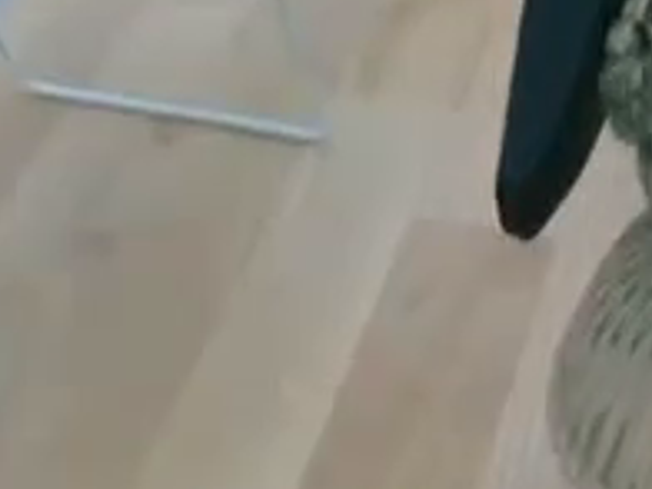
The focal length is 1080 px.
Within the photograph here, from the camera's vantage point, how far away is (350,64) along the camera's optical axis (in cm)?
39.8

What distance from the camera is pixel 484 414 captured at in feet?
0.970

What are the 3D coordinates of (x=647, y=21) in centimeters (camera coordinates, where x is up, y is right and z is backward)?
(2.5, 3.6, -11.9)

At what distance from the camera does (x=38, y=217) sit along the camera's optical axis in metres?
0.379

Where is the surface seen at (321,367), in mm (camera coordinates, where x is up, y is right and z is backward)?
(-36, 0, -317)

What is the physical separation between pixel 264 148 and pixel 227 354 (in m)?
0.084

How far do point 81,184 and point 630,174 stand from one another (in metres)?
0.183

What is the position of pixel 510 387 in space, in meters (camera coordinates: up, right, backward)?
(-0.040, 0.053, -0.300)

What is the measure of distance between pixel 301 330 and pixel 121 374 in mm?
54

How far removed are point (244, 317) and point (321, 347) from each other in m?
0.028

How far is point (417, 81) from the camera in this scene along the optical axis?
38.7 centimetres

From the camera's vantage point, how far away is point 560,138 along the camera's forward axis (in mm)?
115

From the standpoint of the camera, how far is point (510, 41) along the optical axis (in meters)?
0.391

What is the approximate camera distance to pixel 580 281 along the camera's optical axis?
1.040 ft

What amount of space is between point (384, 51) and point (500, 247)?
0.102 metres

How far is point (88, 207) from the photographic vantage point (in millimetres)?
377

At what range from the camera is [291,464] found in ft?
0.978

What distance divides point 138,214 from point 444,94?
0.111 metres
